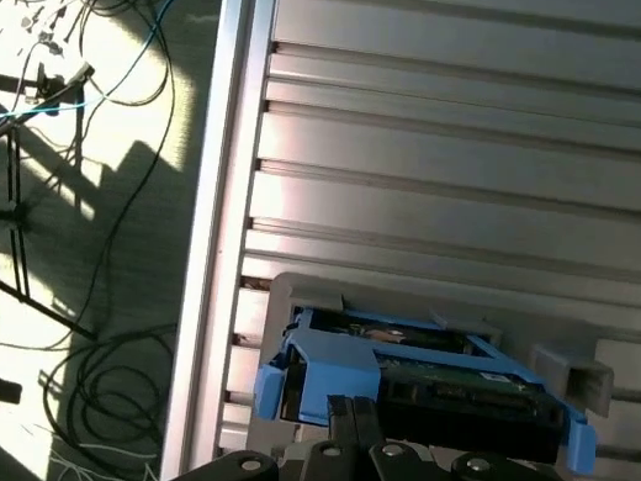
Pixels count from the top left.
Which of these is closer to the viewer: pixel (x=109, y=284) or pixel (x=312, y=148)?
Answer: Pixel (x=312, y=148)
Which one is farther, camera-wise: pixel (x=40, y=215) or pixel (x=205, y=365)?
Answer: Pixel (x=40, y=215)
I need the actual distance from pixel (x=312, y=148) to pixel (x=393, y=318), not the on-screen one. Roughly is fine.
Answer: 12 cm
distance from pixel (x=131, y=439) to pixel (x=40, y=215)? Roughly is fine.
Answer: 60 cm
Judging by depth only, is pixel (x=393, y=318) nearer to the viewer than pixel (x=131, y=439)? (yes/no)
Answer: Yes
